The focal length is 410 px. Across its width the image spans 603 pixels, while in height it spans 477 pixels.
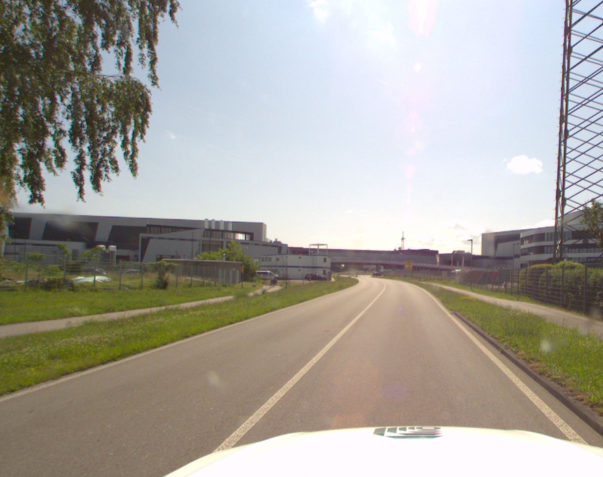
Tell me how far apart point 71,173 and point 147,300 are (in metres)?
18.6

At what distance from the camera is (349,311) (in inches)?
641

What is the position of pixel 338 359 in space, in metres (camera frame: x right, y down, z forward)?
(0.69, 2.09, 7.11)

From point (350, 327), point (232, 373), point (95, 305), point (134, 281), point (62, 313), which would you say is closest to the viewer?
point (232, 373)

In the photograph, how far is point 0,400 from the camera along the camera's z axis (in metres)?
6.00

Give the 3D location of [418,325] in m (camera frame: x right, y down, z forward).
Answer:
(3.40, 2.47, 11.31)

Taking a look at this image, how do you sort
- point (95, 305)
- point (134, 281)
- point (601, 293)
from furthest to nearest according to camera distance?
point (134, 281) > point (95, 305) > point (601, 293)

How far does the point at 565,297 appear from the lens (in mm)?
15130

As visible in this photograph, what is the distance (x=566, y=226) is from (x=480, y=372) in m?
28.0

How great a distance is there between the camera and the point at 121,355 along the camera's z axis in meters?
8.44

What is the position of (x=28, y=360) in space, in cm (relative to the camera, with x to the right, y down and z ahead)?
(-424, 200, 784)

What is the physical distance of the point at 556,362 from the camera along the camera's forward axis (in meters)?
5.37

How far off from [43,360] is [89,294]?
2504cm

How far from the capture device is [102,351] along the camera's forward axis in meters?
8.69

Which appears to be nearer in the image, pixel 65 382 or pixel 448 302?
pixel 65 382

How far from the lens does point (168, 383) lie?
20.9ft

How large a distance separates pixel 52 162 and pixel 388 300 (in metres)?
16.1

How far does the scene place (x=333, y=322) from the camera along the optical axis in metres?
12.8

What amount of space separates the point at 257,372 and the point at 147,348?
343 centimetres

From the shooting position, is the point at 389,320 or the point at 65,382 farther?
the point at 389,320

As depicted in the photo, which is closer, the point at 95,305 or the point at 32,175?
the point at 32,175

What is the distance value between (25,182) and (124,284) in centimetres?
2771

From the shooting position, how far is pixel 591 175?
24.6m
